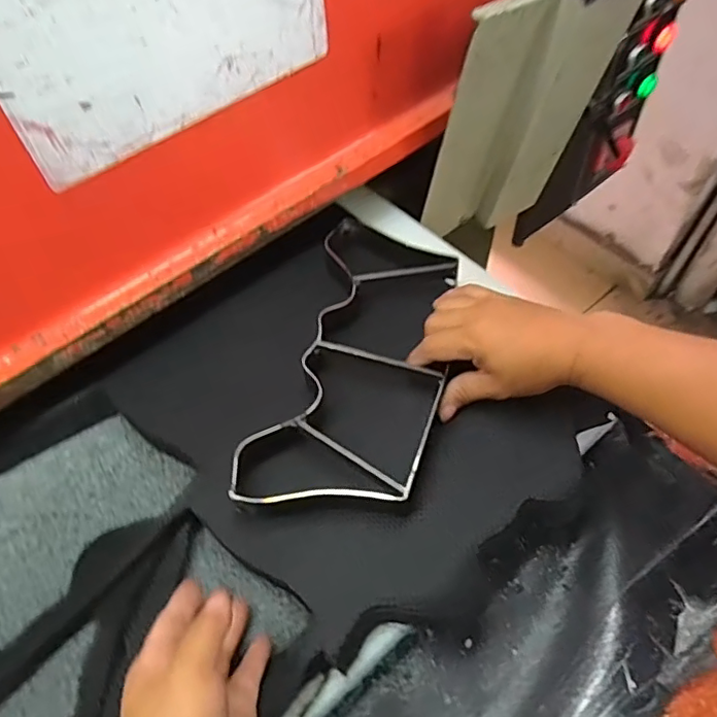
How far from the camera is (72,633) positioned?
1.340 ft

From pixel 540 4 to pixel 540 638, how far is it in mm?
505

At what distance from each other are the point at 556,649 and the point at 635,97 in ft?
2.248

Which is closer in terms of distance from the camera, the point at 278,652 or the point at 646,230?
the point at 278,652

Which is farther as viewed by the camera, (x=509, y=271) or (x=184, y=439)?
(x=509, y=271)

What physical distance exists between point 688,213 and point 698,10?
53.4cm

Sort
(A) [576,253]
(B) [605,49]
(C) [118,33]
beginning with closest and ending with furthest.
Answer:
(C) [118,33] → (B) [605,49] → (A) [576,253]

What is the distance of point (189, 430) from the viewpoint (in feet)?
1.565

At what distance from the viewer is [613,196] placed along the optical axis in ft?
5.512

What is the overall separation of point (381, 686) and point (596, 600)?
174 mm

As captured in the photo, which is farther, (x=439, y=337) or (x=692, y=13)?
(x=692, y=13)

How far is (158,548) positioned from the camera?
1.374 feet

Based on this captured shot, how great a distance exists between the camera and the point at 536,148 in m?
0.639

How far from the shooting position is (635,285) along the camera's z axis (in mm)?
1845

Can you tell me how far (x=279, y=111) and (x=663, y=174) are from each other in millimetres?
1376

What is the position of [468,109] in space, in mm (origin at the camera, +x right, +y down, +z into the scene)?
(103, -234, 537)

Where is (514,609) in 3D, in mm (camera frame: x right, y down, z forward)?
(120, 192, 439)

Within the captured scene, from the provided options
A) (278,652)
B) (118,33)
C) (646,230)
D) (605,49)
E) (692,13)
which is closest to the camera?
(118,33)

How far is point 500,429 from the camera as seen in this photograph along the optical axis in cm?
45.9

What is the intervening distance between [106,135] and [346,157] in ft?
0.763

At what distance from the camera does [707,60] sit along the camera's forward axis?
1.260m

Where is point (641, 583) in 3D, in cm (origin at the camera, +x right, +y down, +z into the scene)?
(21.2, 16.9, 43.0)

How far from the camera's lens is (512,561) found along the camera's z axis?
460 mm
